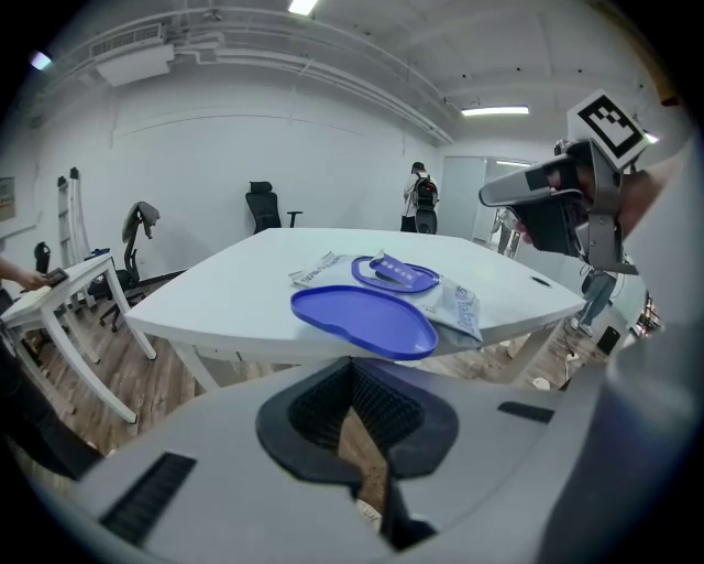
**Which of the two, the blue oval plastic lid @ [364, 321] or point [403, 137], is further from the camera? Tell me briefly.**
Point [403, 137] is further away.

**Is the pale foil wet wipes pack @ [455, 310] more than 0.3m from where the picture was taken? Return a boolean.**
False

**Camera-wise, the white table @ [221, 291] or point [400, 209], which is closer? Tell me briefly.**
The white table @ [221, 291], by the look of it.

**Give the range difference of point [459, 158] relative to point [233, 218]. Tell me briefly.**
1.31m behind.

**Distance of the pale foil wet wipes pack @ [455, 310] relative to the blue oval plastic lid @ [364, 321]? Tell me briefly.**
~0.10m

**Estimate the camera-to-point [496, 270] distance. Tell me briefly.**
Around 0.33m.

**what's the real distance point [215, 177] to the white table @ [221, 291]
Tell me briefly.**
The distance is about 2.44m.

